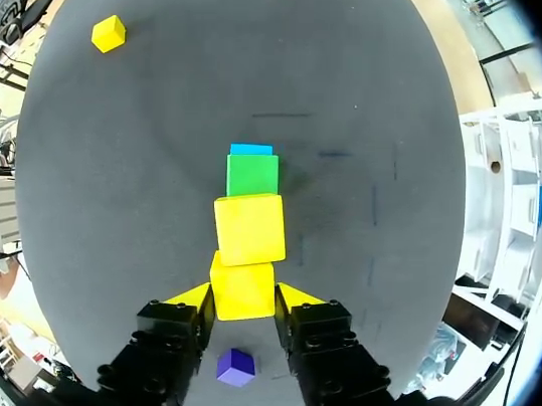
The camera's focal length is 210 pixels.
the spot at (92, 231)–the held yellow cube near (242, 289) distance	0.178 m
the held yellow cube near (242, 289) depth (from camera)	0.096 m
larger camera distance the purple cube near (236, 368) or the spot at (399, 247)	the spot at (399, 247)
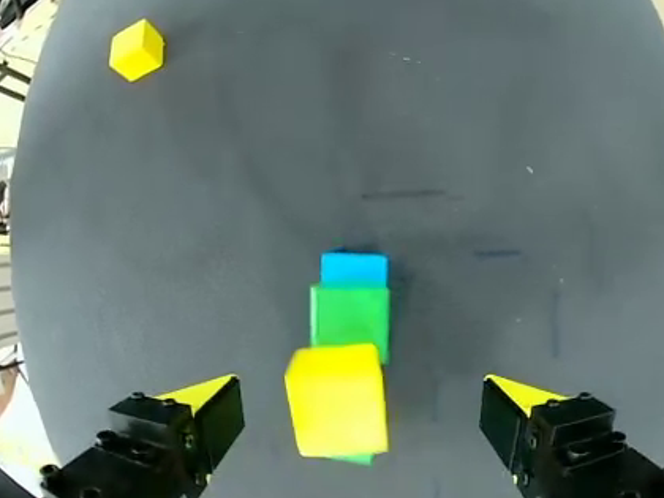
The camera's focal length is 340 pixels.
the yellow cube near (335, 399)–the blue cubes near (354, 269) distance	0.069 m
the green cubes near (351, 321) depth (from camera)	0.126 m
larger camera distance the yellow cube near (335, 399) or the blue cubes near (354, 269)	the blue cubes
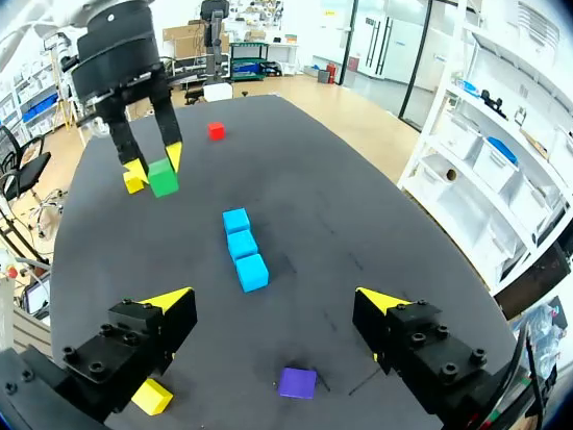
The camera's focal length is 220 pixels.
the spot at (337, 123)–the spot at (157, 167) distance	2.482 m
the spot at (256, 293) depth (from camera)	0.250 m
larger camera distance the purple cube near (297, 383) or the spot at (157, 167)	the spot at (157, 167)
